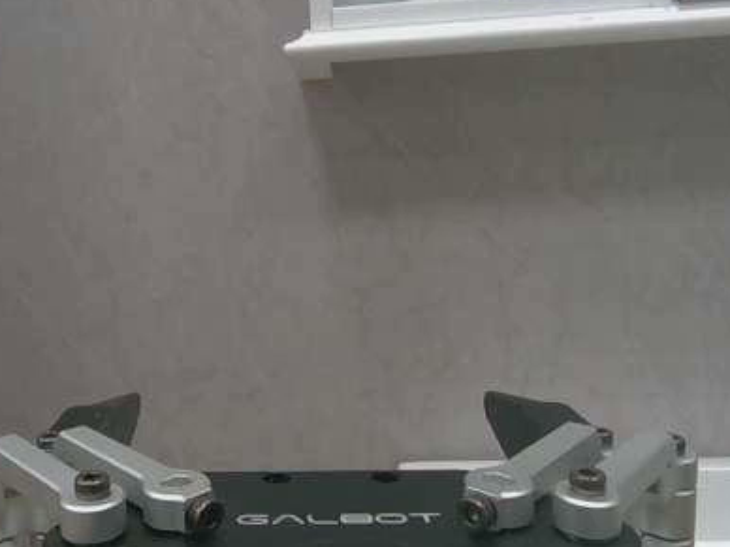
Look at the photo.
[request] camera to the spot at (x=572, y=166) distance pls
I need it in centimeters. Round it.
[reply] 68
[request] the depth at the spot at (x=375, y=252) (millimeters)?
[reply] 695
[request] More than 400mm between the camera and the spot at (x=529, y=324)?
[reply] yes
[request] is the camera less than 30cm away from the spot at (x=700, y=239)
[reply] no
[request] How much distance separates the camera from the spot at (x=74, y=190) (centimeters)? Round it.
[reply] 69
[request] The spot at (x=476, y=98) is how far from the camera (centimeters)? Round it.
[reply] 68
